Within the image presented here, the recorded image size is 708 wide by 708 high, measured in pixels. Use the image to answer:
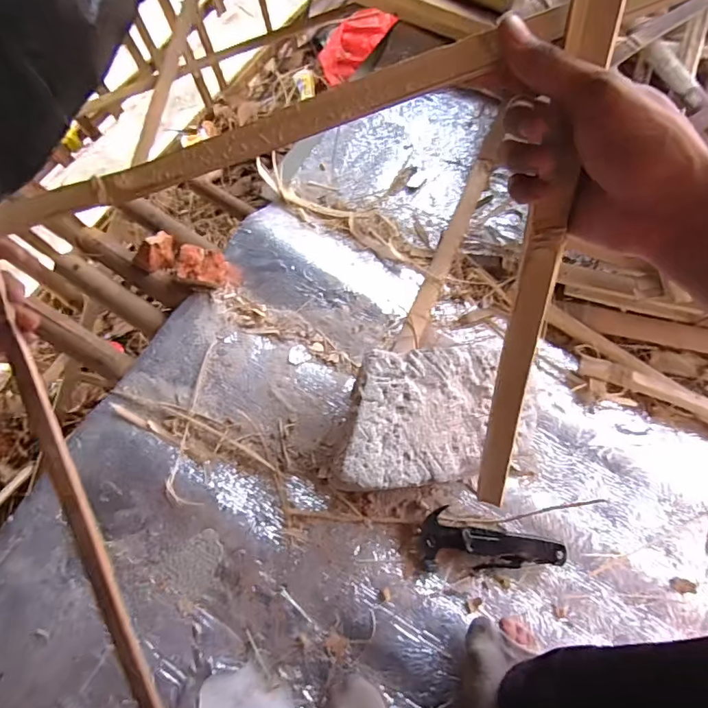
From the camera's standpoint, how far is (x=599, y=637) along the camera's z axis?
0.50 m

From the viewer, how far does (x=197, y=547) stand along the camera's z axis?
534 mm

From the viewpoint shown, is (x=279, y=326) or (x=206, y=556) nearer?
(x=206, y=556)

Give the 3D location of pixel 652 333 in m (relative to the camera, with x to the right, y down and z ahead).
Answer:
(0.398, -0.027, 0.622)

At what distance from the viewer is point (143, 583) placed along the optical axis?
528mm

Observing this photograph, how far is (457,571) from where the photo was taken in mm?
526

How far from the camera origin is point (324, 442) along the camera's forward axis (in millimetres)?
580

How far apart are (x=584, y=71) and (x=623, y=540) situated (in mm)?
501

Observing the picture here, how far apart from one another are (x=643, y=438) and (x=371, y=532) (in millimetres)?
354

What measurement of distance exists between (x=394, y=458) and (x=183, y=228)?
0.49 m

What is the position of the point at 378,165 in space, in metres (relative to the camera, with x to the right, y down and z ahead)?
(0.040, -0.307, 0.759)

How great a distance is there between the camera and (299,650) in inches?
19.67

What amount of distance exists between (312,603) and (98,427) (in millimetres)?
336

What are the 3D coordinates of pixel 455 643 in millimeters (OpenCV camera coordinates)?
(108, 310, 499)

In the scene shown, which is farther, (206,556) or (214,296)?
(214,296)

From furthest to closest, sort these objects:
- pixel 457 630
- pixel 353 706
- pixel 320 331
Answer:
pixel 320 331 → pixel 457 630 → pixel 353 706

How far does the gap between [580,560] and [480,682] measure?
0.17 meters

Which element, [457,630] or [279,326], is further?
[279,326]

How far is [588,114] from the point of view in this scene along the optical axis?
0.23m

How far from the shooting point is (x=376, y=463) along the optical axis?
0.47 m

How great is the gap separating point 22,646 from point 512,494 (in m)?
0.56

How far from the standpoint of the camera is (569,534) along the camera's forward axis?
0.54m

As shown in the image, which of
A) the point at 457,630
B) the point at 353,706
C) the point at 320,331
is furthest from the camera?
the point at 320,331
